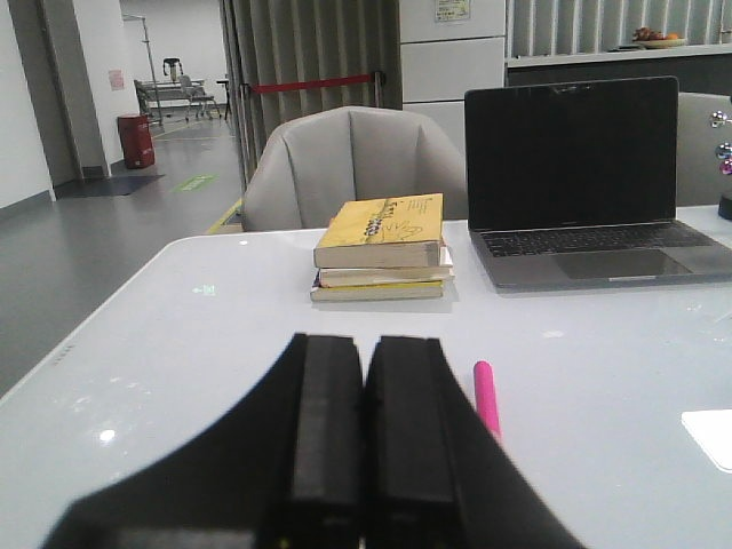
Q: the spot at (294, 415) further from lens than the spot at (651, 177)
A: no
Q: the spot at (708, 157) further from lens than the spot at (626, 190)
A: yes
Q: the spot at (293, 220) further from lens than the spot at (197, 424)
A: yes
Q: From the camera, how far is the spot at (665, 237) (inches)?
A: 29.6 inches
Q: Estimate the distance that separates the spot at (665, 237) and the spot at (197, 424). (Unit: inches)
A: 24.8 inches
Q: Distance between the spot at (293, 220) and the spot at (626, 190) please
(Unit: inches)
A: 24.3 inches
